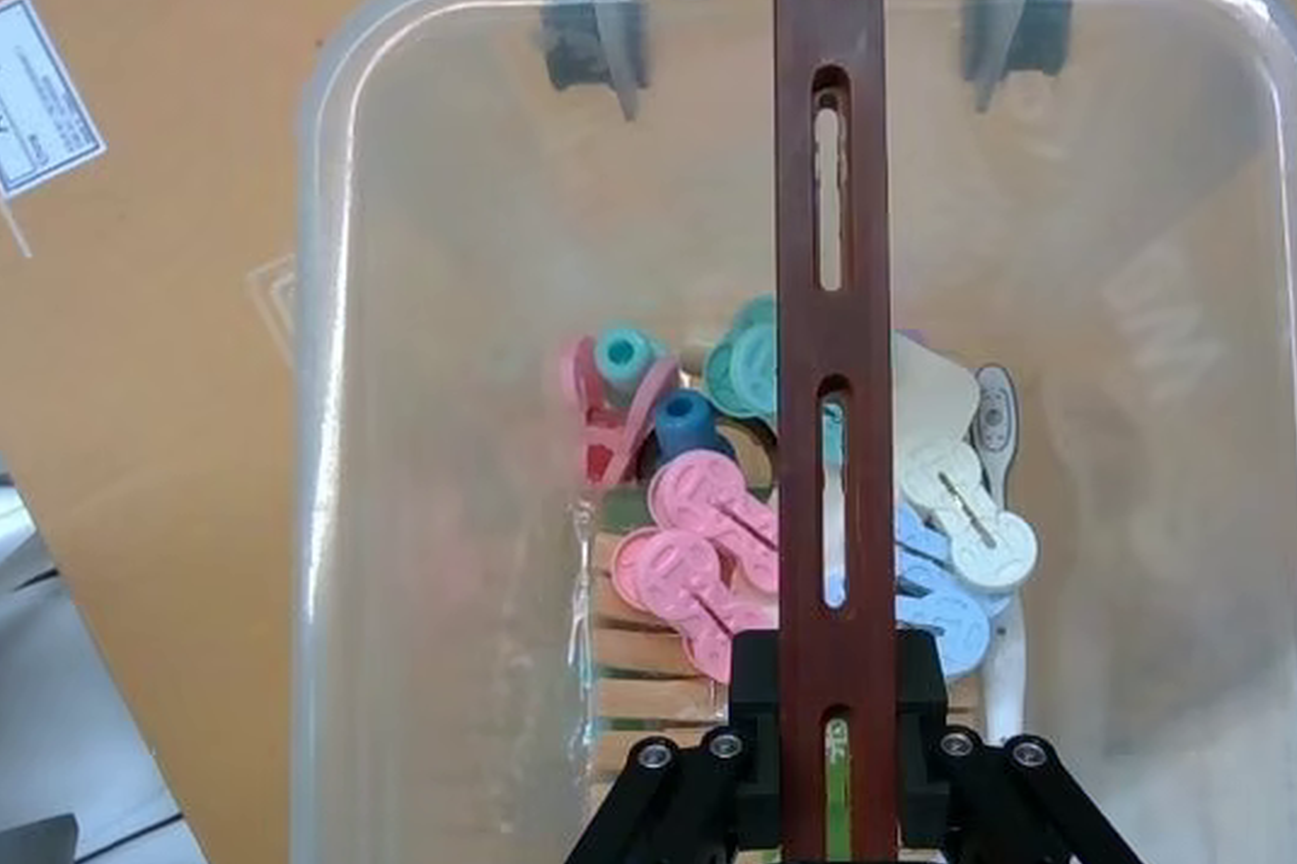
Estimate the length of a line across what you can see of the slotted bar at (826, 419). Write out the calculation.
True span ≈ 1.8 cm
Edges: (781, 420), (890, 419)
Span in the image = sqrt((890 - 781)^2 + (420 - 419)^2) = 109 px
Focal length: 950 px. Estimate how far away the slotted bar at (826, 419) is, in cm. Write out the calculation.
Distance from the camera = focal length * true span / span in the image = 950 * 1.8 / 109 = 15.7 cm
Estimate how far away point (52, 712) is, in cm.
54.2
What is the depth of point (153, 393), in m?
0.424
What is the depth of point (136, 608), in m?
0.424
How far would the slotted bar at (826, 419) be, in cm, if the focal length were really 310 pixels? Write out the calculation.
Distance from the camera = focal length * true span / span in the image = 310 * 1.8 / 109 = 5.1 cm
